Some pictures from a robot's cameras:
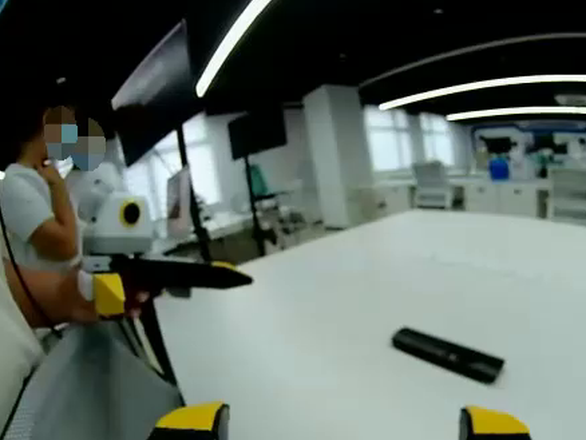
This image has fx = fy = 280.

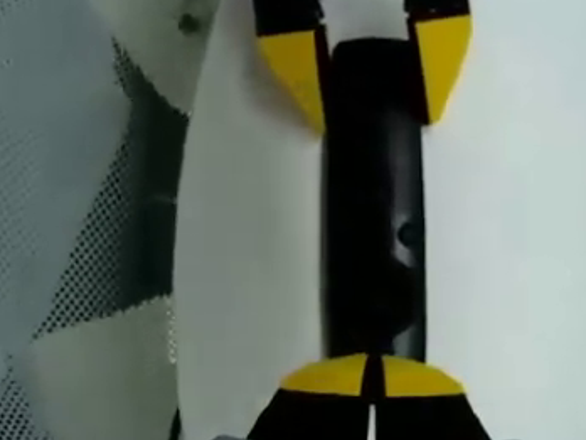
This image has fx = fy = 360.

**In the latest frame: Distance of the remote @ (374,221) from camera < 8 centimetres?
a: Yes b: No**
b: No

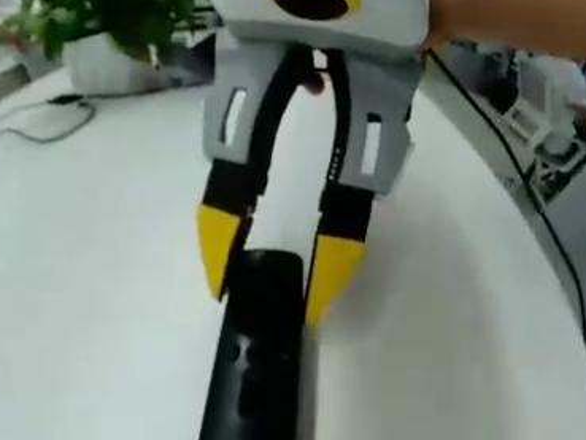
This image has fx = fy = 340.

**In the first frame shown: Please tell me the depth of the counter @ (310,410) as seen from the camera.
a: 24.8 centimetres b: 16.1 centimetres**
a: 24.8 centimetres

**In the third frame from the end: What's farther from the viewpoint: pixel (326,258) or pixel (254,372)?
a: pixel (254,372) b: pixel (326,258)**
b: pixel (326,258)

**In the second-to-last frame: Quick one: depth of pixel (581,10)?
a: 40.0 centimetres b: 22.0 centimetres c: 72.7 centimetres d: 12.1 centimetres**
d: 12.1 centimetres

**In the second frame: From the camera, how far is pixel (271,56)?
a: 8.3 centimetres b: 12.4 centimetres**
b: 12.4 centimetres

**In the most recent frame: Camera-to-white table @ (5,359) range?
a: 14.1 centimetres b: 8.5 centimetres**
a: 14.1 centimetres

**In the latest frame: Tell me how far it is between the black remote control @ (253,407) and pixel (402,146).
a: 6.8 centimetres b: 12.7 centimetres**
b: 12.7 centimetres

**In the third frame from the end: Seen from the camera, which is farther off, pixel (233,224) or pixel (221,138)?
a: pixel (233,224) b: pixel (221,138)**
b: pixel (221,138)

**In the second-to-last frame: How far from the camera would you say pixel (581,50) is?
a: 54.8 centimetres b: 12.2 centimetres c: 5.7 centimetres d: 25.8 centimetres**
b: 12.2 centimetres

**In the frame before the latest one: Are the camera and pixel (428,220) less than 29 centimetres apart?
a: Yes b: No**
a: Yes

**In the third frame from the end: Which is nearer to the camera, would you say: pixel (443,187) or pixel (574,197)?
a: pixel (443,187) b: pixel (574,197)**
b: pixel (574,197)

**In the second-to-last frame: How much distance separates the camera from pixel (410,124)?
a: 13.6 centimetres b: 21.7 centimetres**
a: 13.6 centimetres

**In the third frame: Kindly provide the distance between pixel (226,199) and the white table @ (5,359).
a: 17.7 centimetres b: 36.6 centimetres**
a: 17.7 centimetres

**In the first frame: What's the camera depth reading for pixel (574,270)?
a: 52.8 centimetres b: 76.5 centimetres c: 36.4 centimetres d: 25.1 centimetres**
c: 36.4 centimetres

